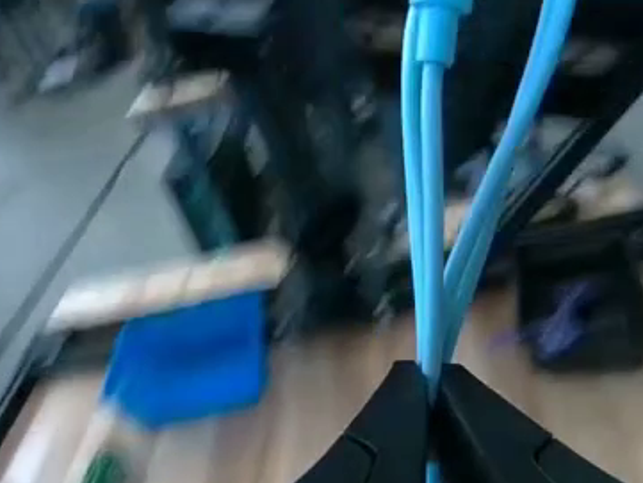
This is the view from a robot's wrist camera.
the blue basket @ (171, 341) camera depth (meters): 0.624
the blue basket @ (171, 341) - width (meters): 0.161
